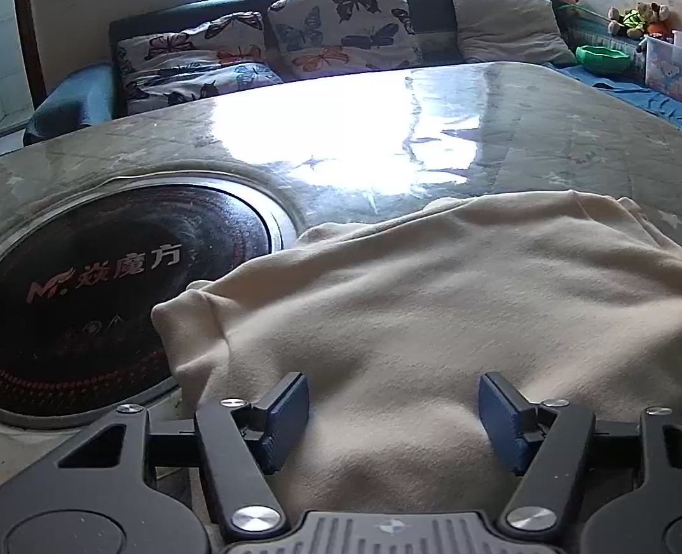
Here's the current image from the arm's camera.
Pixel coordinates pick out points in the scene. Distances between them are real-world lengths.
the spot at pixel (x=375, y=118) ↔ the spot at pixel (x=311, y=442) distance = 36.6 centimetres.
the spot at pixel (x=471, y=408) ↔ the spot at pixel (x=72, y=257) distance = 27.5 centimetres.
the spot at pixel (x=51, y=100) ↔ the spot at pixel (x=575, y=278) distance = 150.9 centimetres.
